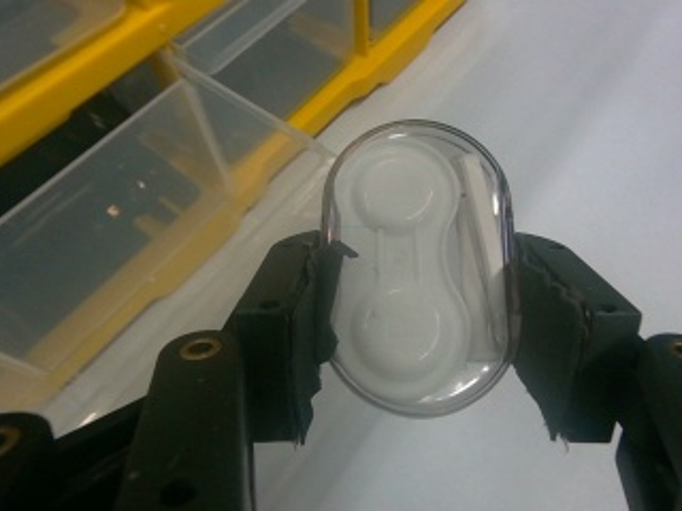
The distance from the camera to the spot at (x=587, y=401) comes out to 0.07 m.
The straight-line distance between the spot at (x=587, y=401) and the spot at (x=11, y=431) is 0.08 m.
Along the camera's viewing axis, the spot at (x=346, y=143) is 0.28 m out.
